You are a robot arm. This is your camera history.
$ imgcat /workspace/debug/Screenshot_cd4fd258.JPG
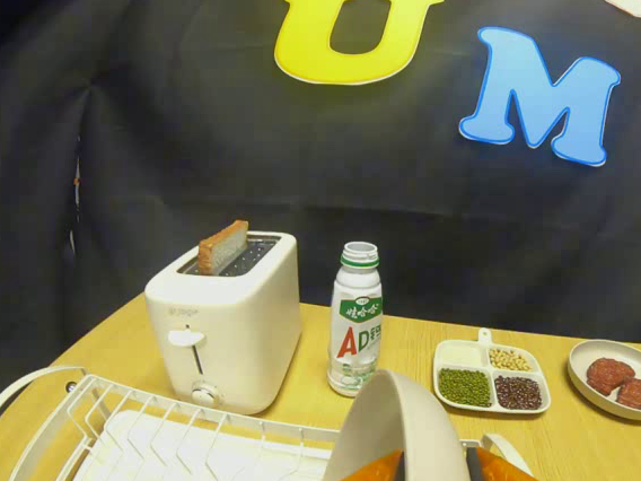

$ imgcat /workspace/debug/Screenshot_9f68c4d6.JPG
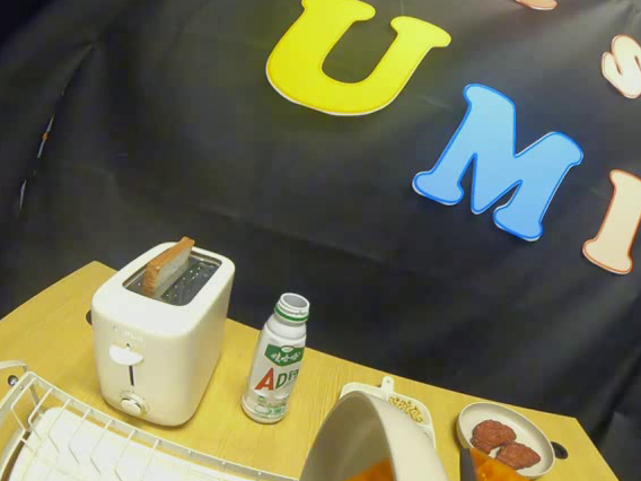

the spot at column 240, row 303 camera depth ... 30 in
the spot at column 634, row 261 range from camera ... 29 in
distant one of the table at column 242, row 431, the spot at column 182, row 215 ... the spot at column 182, row 215
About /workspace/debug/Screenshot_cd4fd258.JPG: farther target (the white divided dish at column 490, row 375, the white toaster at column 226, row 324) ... the white divided dish
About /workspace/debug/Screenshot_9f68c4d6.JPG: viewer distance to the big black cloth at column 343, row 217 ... 29 in
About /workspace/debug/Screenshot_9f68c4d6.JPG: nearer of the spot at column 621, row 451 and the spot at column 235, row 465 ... the spot at column 235, row 465
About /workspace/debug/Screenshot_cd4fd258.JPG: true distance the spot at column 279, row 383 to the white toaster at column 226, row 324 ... 5 in
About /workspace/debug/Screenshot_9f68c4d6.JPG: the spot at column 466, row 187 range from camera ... 29 in
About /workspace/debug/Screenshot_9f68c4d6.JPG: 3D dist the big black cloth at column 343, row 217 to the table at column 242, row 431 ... 19 in
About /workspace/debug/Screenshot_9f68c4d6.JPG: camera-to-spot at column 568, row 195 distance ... 29 in
